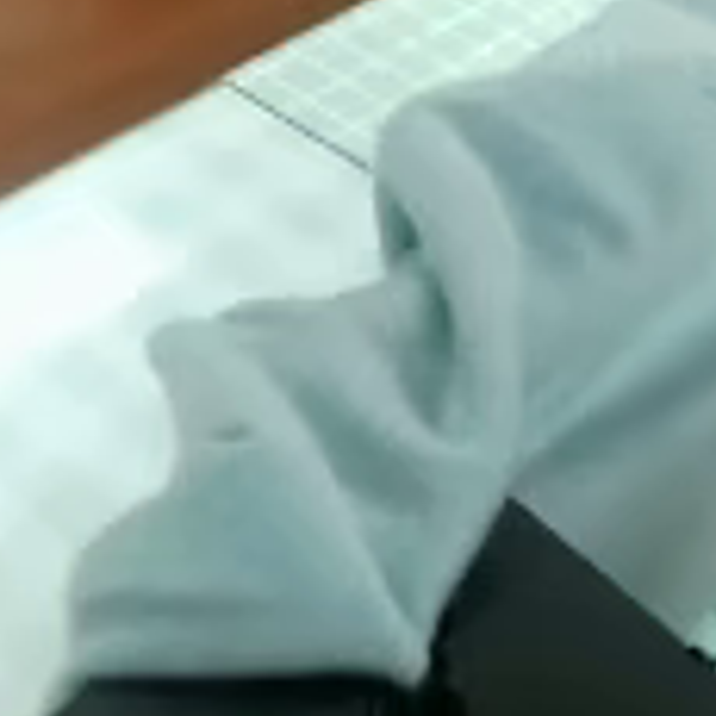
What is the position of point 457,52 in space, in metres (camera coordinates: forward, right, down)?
(1.318, 0.088, -0.272)

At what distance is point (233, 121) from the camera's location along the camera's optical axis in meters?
1.187

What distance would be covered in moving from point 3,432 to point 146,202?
0.245 meters

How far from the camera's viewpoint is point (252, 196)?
3.689 feet

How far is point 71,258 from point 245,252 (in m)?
0.122

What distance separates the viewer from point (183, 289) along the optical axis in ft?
3.403

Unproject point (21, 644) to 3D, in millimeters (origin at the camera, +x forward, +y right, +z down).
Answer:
(819, -179, 153)

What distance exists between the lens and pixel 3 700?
79.4 centimetres

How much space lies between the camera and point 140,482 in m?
0.910

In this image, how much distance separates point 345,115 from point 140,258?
0.252 metres

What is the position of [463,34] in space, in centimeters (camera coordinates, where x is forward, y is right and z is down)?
(134.2, 9.6, -29.4)

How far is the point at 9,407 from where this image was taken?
0.936m

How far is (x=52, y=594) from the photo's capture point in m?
0.845

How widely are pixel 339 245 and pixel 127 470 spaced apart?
0.268m

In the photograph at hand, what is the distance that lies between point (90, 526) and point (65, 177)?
0.324 metres

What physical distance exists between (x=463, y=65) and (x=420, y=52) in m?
0.040

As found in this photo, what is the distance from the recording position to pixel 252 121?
1.191m

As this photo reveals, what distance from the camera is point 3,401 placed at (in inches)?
36.93
